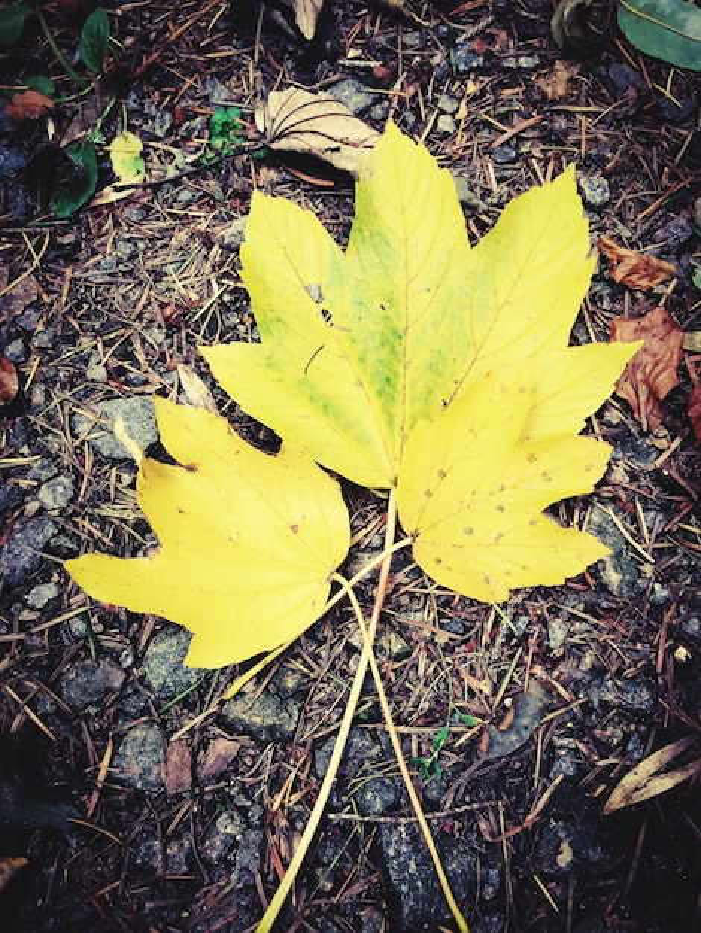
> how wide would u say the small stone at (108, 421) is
about 0.020 metres
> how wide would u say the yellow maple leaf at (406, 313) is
about 0.120 metres
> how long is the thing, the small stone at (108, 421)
about 0.029 metres
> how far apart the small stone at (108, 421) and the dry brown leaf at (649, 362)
about 0.188 metres
